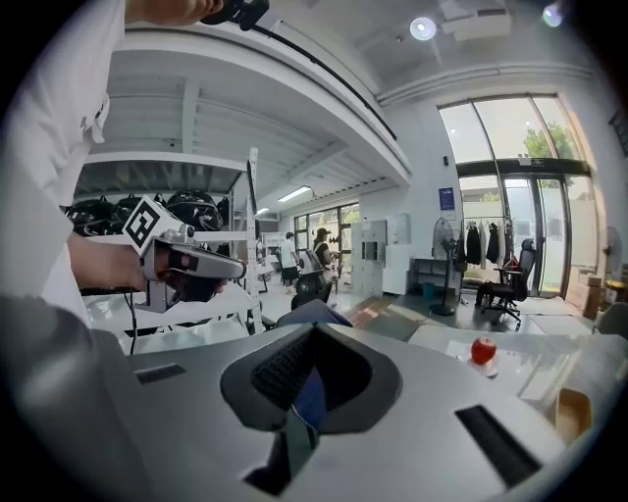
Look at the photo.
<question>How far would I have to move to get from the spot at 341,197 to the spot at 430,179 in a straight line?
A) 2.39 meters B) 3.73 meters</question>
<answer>A</answer>
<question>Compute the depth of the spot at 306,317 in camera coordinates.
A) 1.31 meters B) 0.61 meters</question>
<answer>B</answer>
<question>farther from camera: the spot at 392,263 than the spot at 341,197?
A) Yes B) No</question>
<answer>B</answer>
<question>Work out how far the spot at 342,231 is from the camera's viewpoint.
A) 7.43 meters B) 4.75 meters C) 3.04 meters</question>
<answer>B</answer>
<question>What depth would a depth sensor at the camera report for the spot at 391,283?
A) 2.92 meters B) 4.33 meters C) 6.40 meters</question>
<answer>A</answer>
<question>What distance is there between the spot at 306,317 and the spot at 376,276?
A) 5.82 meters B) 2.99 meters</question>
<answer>B</answer>
